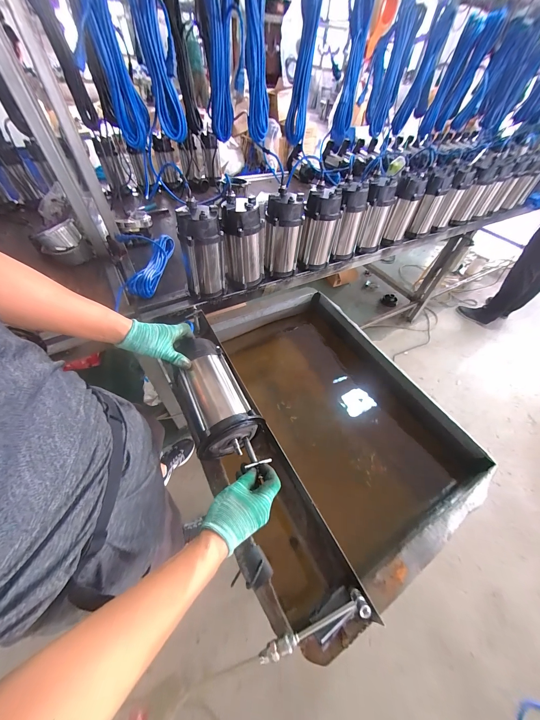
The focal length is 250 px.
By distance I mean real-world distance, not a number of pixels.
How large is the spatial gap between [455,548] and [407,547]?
888mm

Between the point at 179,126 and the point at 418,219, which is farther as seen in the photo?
the point at 418,219

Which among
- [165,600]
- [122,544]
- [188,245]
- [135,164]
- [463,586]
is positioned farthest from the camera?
[135,164]

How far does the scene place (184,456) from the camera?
121.7cm

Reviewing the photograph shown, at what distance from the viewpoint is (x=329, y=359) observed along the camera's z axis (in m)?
0.888

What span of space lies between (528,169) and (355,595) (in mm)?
1827

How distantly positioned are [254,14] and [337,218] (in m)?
0.505

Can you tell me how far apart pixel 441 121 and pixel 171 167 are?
136.3 cm

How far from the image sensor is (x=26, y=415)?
226mm

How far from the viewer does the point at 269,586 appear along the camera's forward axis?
406 mm

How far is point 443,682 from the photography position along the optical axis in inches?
31.62

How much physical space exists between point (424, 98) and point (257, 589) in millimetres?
1982

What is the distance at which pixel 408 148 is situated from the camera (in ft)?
5.673

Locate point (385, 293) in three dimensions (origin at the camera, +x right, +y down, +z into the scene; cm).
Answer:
(98.2, -56.6, 207.6)

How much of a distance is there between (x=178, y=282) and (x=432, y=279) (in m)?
1.617

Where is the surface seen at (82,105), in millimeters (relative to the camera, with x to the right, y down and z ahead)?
(-634, -859, 828)

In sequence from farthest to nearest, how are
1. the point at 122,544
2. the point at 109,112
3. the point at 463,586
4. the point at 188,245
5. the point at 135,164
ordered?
the point at 135,164
the point at 463,586
the point at 109,112
the point at 188,245
the point at 122,544

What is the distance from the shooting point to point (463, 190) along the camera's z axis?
103.4cm

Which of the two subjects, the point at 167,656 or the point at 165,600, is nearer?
the point at 165,600

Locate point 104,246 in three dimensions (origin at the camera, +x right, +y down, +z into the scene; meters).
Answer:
(-0.621, -0.425, 0.922)

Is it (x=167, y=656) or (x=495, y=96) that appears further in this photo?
(x=495, y=96)

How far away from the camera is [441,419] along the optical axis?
2.047 ft

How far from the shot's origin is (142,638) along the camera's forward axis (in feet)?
0.839
